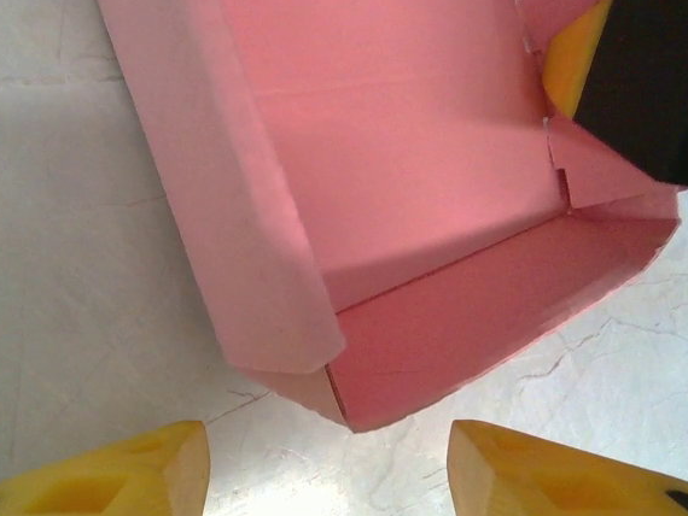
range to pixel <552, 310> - 122 millimeters
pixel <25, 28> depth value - 92 millimeters
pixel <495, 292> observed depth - 132 millimeters
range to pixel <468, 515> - 82 millimeters
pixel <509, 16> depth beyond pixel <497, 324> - 57 millimeters
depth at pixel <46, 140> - 93 millimeters
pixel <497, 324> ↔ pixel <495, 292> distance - 17 millimeters
